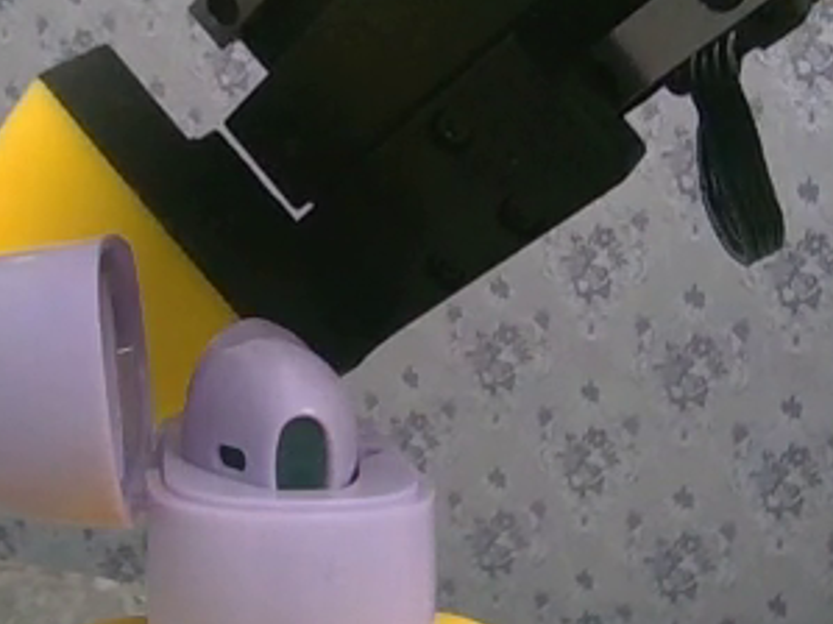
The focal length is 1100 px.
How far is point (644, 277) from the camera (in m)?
0.657
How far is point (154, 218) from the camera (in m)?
0.157
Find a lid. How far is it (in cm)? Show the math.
Pixel: (23, 355)
Opposite edges: (17, 253), (39, 520)
Size in pixels = sqrt((39 - 17)^2 + (520 - 253)^2) = 268 px
True size ≈ 1.9 cm
Depth = focal length * true size / size in pixels = 1100 * 1.9 / 268 = 7.8 cm
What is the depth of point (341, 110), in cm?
15.9
